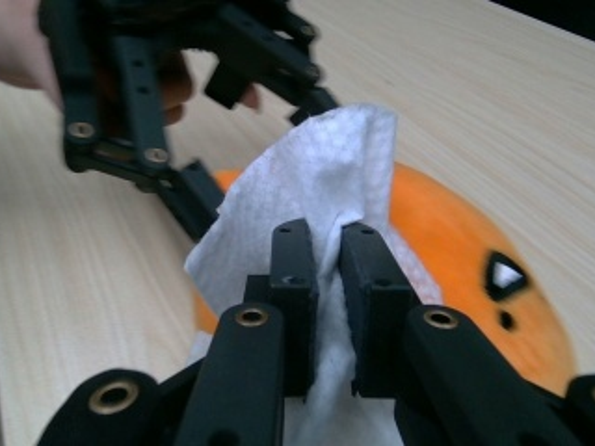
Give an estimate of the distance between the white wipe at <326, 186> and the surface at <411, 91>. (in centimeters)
About 30.4 centimeters.

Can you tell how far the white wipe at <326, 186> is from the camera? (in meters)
The depth is 0.102 meters.

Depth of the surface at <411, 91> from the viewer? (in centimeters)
About 36.9 centimeters.

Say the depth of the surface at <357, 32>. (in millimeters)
The surface at <357, 32> sits about 458 millimeters away.

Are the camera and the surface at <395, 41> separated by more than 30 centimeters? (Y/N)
Y

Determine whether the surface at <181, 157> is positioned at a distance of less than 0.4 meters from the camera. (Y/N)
Y

